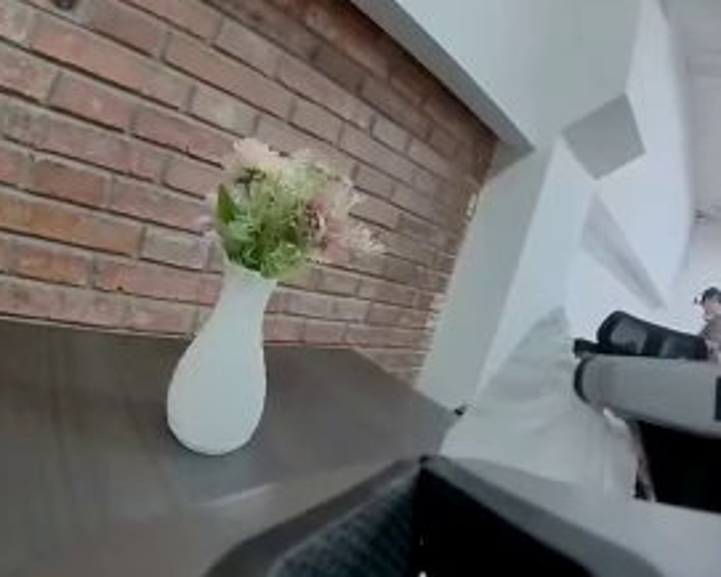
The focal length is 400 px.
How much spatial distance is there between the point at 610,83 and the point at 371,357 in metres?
0.986

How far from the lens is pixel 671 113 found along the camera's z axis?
2.135 metres

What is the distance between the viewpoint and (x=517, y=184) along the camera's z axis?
1064 millimetres

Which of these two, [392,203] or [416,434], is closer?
[416,434]

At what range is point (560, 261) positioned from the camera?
1214mm

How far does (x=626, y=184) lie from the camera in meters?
1.674

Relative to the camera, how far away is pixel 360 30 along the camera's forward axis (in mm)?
714

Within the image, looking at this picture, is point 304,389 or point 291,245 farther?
point 304,389

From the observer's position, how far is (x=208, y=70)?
574 mm

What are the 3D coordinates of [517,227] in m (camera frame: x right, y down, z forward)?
(0.433, -0.170, 1.050)

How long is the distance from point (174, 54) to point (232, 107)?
4.93 inches

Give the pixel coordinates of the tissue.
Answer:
[536, 405]

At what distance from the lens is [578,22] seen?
3.086ft

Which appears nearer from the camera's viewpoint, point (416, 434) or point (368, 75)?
point (416, 434)

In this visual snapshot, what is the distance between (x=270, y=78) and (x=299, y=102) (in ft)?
0.233

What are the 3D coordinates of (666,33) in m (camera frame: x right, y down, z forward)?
(1.057, -0.909, 1.019)

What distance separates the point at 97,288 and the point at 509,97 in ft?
3.112

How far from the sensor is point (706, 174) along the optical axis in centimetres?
360.5
